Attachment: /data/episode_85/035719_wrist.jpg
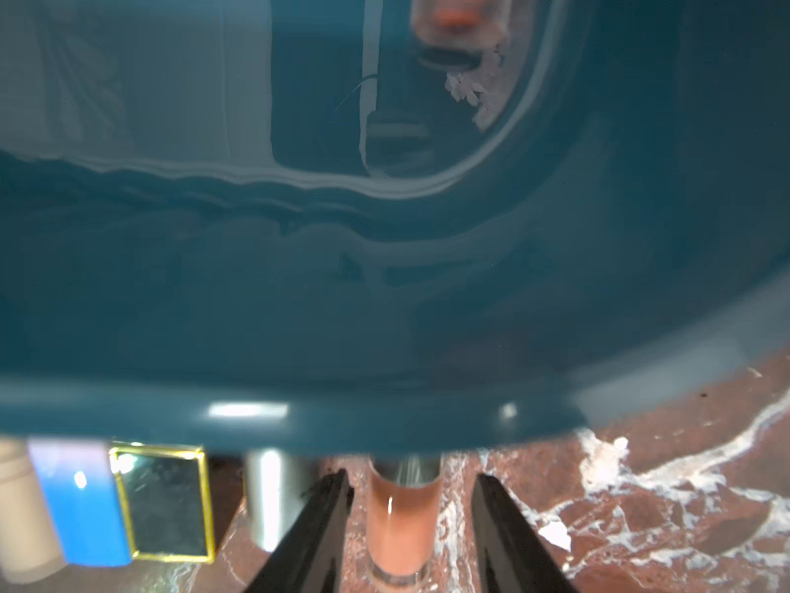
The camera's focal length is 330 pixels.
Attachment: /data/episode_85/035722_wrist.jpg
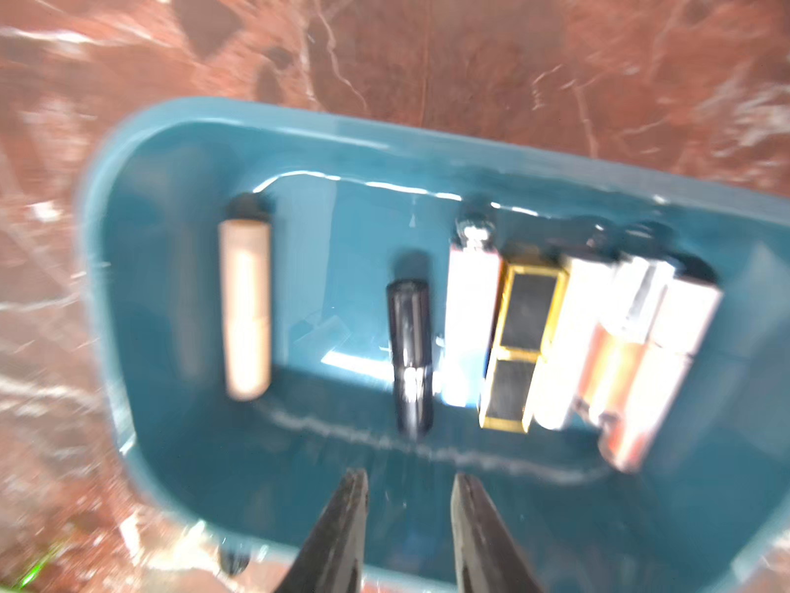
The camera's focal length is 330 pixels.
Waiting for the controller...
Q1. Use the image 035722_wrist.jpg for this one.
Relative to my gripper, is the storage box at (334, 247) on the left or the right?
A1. Left.

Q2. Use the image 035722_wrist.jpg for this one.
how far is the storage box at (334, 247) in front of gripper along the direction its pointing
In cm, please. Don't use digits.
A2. Nine centimetres.

